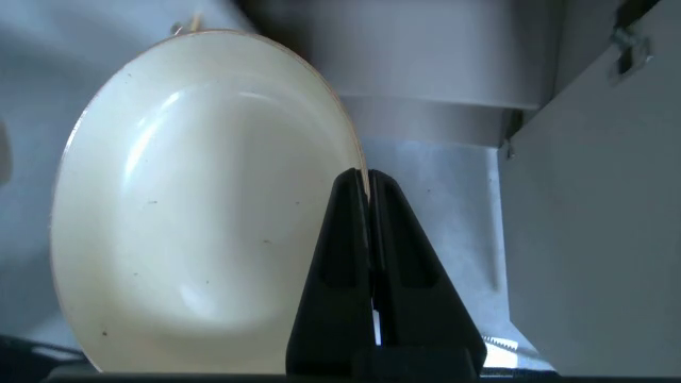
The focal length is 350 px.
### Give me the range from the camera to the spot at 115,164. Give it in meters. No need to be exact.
Maybe 0.17 m.

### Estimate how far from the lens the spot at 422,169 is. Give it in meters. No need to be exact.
Roughly 0.93 m from the viewpoint.

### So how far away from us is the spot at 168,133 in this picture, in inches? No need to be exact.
The depth is 7 in.

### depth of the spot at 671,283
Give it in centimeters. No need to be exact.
That's 25 cm.

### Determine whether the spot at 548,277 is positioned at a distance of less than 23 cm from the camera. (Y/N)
N

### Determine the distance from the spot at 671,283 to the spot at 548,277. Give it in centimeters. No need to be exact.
roughly 26 cm

